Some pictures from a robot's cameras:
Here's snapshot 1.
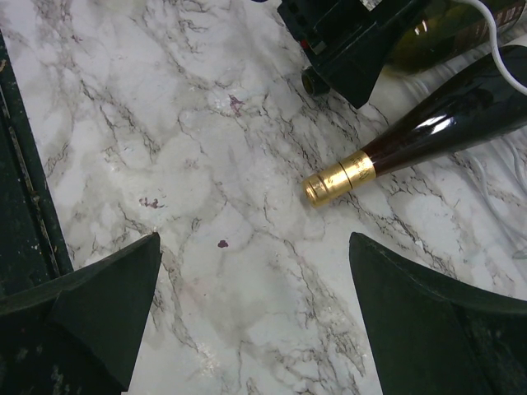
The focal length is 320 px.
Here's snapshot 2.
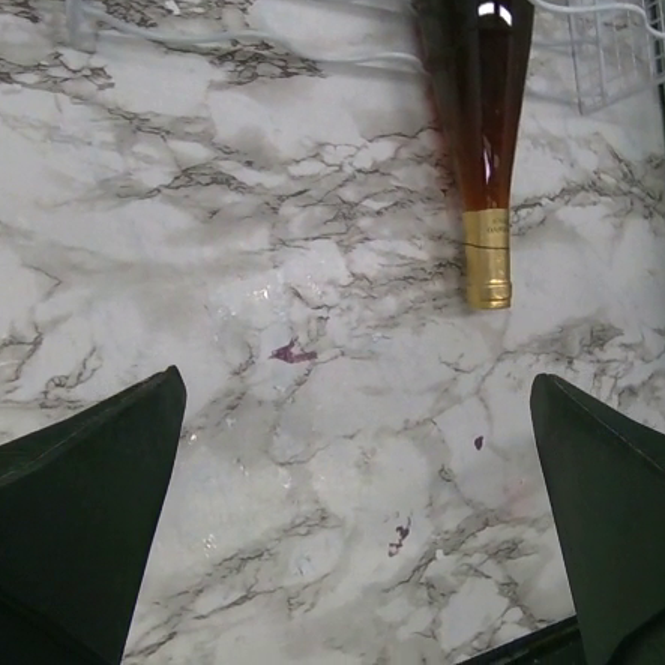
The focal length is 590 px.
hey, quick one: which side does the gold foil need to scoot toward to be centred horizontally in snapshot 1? Left
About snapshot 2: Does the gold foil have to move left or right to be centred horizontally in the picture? Left
